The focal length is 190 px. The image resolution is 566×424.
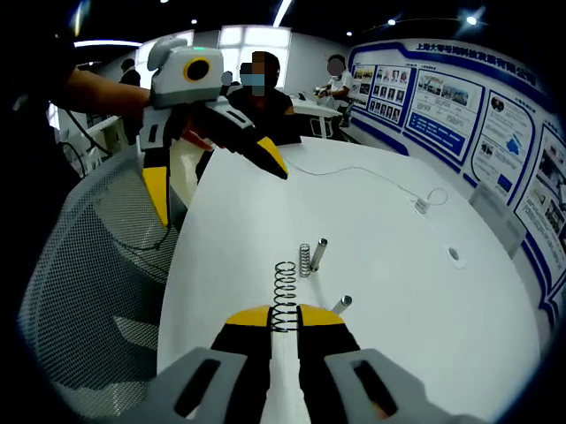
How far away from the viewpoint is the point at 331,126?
226.6 centimetres

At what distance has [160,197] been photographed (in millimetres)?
117

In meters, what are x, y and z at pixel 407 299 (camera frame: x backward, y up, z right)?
(-0.232, -0.130, 0.194)

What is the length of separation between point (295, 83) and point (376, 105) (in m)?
1.986

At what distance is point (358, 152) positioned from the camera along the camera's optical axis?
0.737 m

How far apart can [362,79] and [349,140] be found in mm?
1493

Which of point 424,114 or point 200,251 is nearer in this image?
point 200,251

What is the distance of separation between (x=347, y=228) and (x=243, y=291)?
0.734 ft

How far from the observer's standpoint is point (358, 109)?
3283 mm

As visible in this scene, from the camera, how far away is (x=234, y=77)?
10.728 ft

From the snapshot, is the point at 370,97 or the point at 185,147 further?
the point at 370,97

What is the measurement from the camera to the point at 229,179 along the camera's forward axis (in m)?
0.426

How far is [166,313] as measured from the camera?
17.9cm

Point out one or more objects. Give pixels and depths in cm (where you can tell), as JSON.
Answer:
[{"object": "table", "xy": [372, 230], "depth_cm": 34.9}, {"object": "spring", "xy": [285, 296]}]

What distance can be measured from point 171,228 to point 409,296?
1.420 feet

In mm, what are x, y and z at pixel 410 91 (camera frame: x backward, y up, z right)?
(-1809, 1902, 1853)

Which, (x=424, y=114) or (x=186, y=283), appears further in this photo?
(x=424, y=114)

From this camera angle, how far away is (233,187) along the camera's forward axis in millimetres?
402
